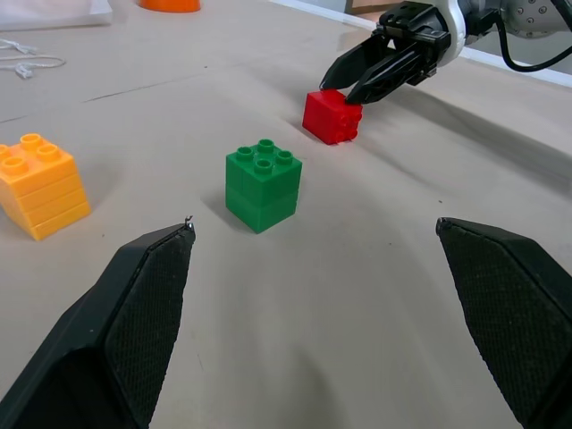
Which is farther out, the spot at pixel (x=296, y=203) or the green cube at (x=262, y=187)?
The spot at pixel (x=296, y=203) lies farther out.
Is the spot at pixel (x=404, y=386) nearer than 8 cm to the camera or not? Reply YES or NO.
NO
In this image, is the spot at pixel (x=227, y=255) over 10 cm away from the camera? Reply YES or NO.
YES
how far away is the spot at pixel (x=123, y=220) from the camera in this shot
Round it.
Looks like 20 cm.
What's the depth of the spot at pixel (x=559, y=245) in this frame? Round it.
Roughly 22 cm from the viewpoint.
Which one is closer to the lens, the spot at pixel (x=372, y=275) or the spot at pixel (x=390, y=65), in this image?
The spot at pixel (x=372, y=275) is closer.
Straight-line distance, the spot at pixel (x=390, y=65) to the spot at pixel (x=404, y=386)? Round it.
They're about 24 cm apart.
